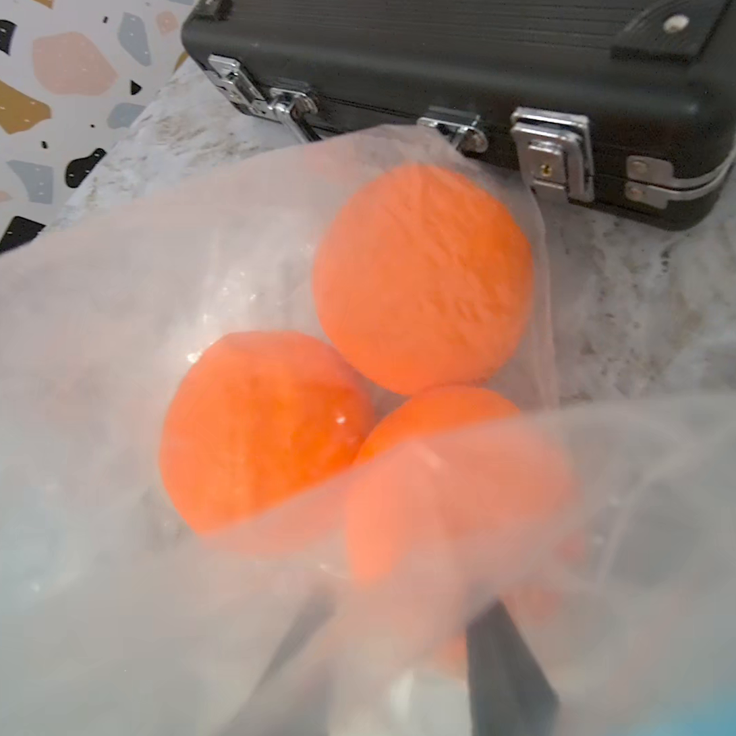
The gripper is lined up with the orange at (x=450, y=301) once it moves 0.6 inches to the right and 1.3 inches up.
The along-axis distance from the fingertips to the orange at (x=450, y=301) works out to 3.0 inches.
